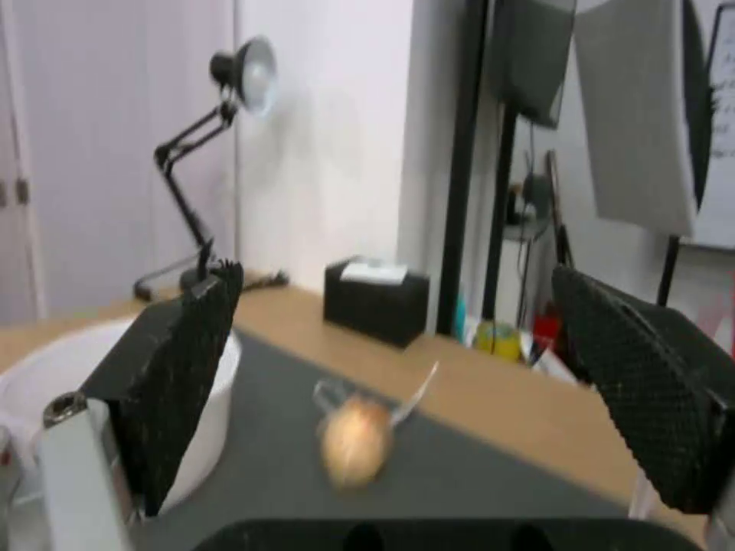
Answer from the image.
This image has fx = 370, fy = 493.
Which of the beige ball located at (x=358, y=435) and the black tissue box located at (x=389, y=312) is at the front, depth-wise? The beige ball is closer.
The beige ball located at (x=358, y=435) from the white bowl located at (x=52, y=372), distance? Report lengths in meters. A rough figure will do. roughly 0.36 meters
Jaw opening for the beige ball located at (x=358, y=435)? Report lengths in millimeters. Roughly 81 millimeters.
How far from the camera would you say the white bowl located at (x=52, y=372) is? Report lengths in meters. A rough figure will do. Roughly 0.43 meters.
